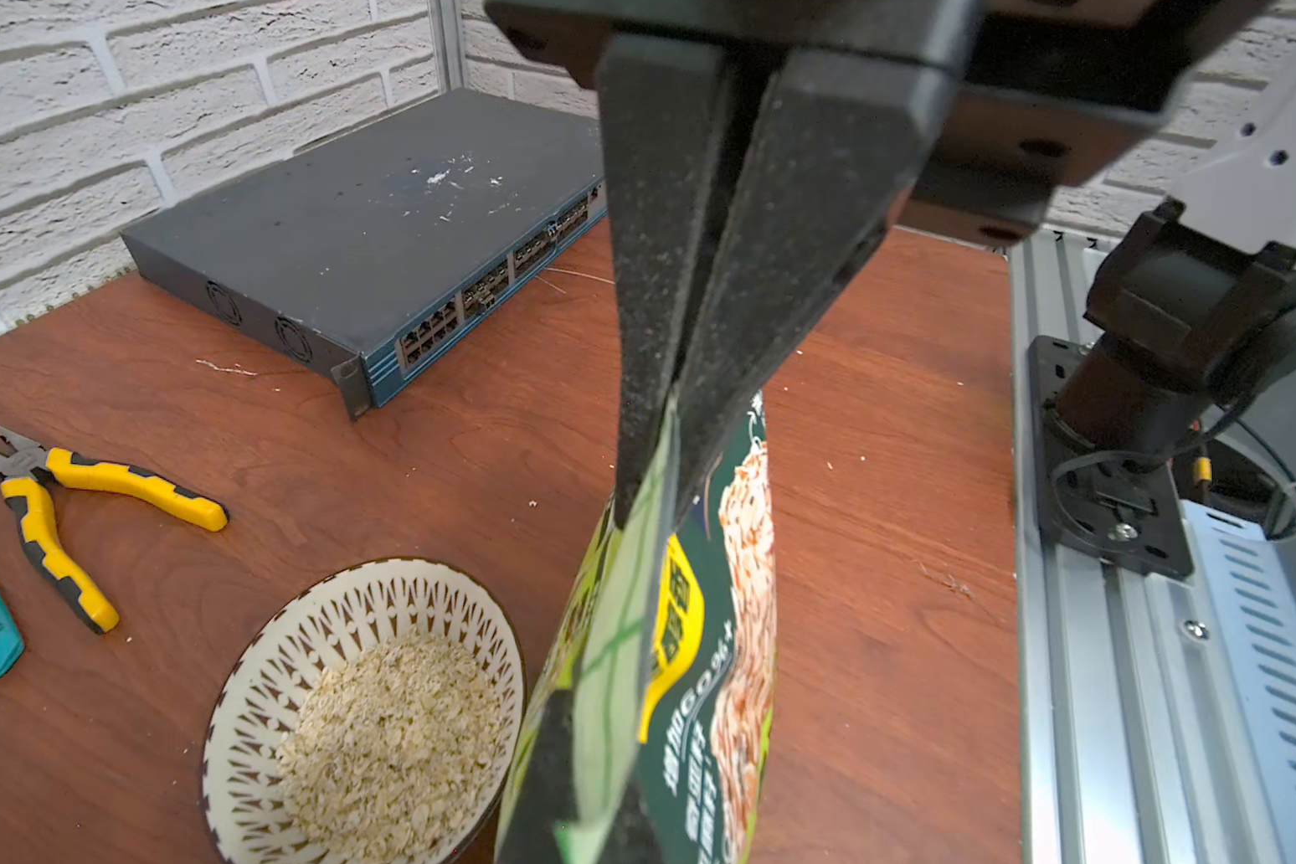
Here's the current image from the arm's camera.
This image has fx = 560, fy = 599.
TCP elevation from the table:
7.2 in
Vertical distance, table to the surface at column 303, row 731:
0.9 in
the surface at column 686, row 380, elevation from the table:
8.7 in
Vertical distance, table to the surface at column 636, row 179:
9.7 in
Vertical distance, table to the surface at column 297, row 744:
0.9 in
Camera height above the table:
11.2 in
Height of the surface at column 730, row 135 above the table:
10.0 in
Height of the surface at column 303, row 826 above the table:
0.9 in
